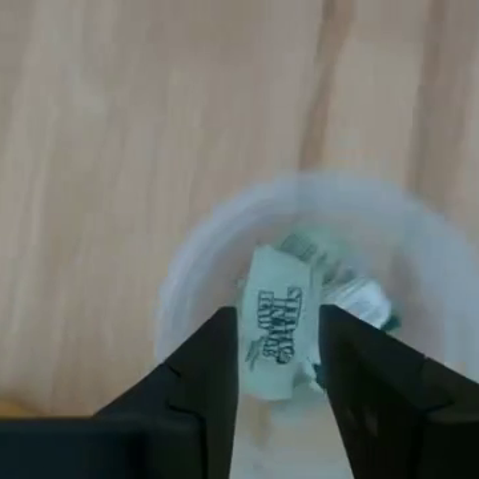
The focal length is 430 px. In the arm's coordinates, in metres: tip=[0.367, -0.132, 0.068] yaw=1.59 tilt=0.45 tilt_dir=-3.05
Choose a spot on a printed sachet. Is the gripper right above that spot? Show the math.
Printed sachet: at (273, 333)
Spot straight below the gripper: (268, 309)
Error right in the picture ≈ 0.002 m
Error up in the picture ≈ -0.008 m
Picture right, in the arm's axes = (cos(yaw), sin(yaw)) = (cos(1.59), sin(1.59)) = (-0.019, 1.000)
Picture up, in the arm's axes = (-sin(yaw), cos(yaw)) = (-1.000, -0.019)
Move = error right * picture right + error up * picture up = 0.002 * (-0.019, 1.000) + (-0.008) * (-1.000, -0.019) = (0.008, 0.002) m
Target = tip + move = (0.367, -0.132) + (0.008, 0.002) = (0.375, -0.130) m
Length of the move = sqrt(0.008^2 + 0.002^2) = 0.008 m
Lined up (within 0.02 m)? 0.008 < 0.02, so yes
